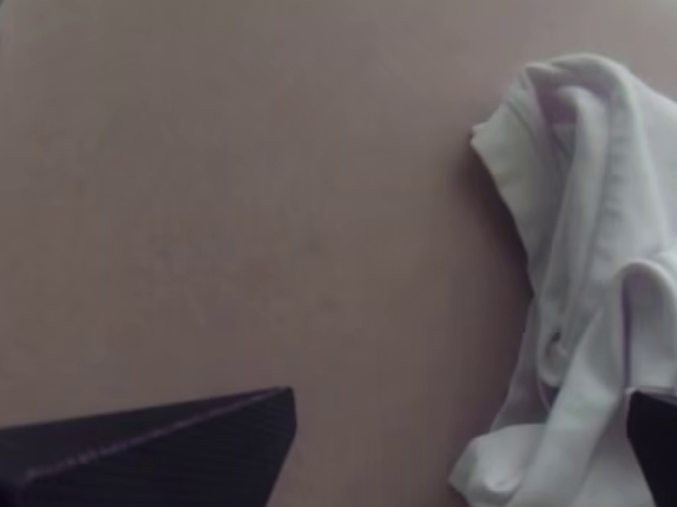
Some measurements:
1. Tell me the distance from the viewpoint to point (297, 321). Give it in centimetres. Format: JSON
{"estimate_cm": 21.7}
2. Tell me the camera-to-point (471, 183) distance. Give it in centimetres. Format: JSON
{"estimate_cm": 22.7}
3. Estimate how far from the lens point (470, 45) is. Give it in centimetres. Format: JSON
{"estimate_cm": 23.4}
